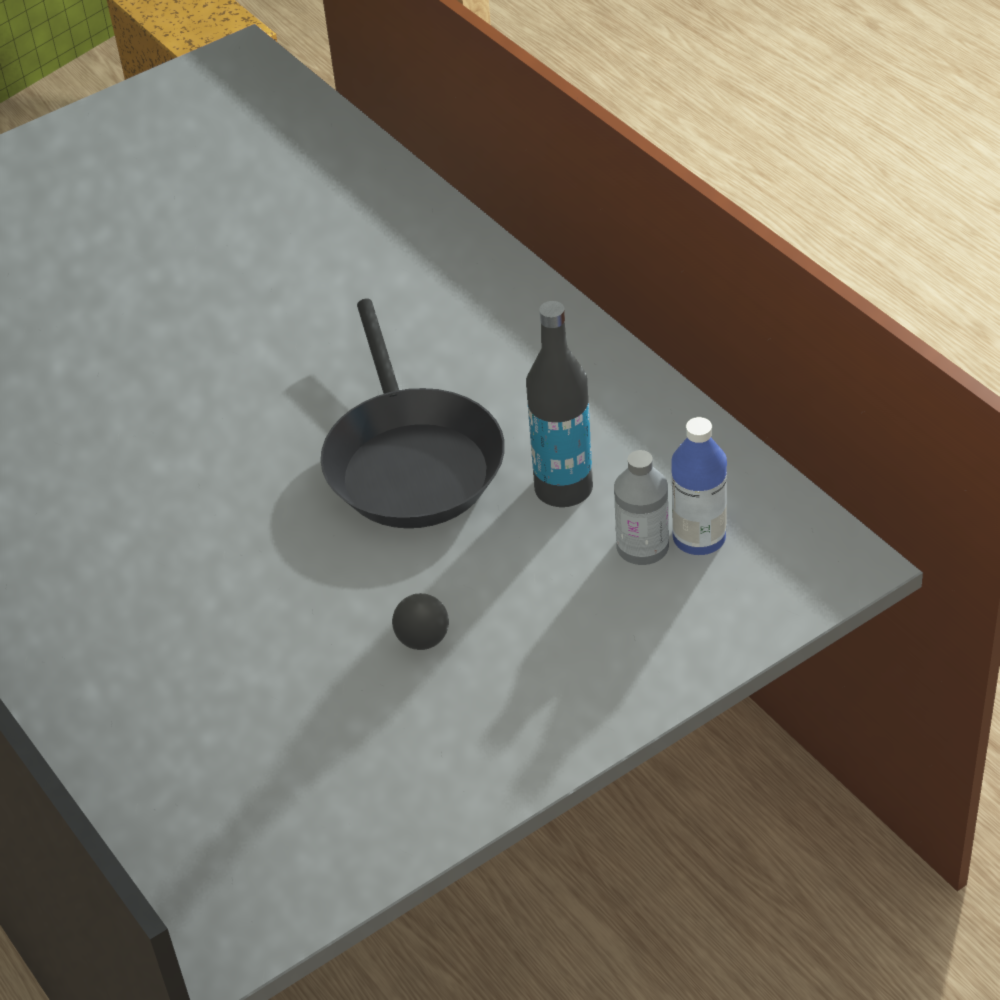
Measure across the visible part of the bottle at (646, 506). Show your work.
Actual size ≈ 6.3 cm
Endpoints: (615, 508), (667, 506)
Size in pixels = √((667 - 615)² + (508 - 506)²) = 52 px
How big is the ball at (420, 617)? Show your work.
Actual size ≈ 6.7 cm
Endpoints: (420, 593), (420, 649)
Size in pixels = 649 - 593 = 56 px
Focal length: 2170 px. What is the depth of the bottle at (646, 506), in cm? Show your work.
Depth = focal length × actual size / size in pixels = 2170 × 6.3 / 52 = 262.9 cm
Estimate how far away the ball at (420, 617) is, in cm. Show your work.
Depth = focal length × actual size / size in pixels = 2170 × 6.7 / 56 = 259.6 cm
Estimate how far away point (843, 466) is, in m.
2.973
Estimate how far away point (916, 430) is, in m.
2.780
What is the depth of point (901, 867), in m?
3.310
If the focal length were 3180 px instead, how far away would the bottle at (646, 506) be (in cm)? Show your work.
Depth = focal length × actual size / size in pixels = 3180 × 6.3 / 52 = 385.3 cm
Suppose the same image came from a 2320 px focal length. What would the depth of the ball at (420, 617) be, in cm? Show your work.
Depth = focal length × actual size / size in pixels = 2320 × 6.7 / 56 = 277.6 cm
